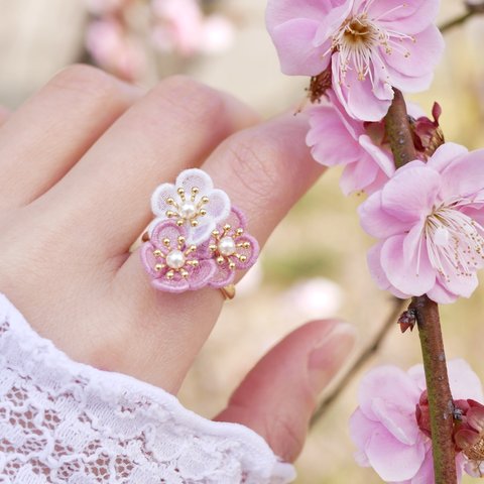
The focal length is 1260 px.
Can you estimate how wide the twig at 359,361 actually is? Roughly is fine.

2 millimetres

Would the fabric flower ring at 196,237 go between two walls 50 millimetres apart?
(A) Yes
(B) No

A

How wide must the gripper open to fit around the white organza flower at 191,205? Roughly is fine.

15 millimetres

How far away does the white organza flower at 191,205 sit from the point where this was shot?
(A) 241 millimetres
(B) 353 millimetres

A

